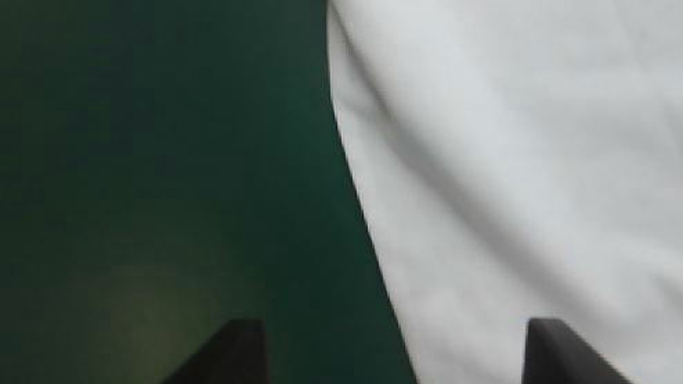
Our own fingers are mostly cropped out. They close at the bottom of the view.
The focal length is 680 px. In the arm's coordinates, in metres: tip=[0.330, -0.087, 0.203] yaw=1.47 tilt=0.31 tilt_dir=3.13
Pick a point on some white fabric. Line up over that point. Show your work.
White fabric: at (586, 79)
Where the gripper would land: (405, 257)
Error right in the picture ≈ 0.063 m
Error up in the picture ≈ 0.060 m
Picture right, in the arm's axes = (cos(yaw), sin(yaw)) = (cos(1.47), sin(1.47)) = (0.101, 0.995)
Picture up, in the arm's axes = (-sin(yaw), cos(yaw)) = (-0.995, 0.101)
Move = error right × picture right + error up × picture up = 0.063 × (0.101, 0.995) + 0.060 × (-0.995, 0.101) = (-0.053, 0.069) m
Goal = tip + move = (0.330, -0.087) + (-0.053, 0.069) = (0.277, -0.018) m
Length of the move = √((-0.053)² + 0.069²) = 0.087 m
Already lined up (within 0.02 m)? 0.087 ≥ 0.02, so no
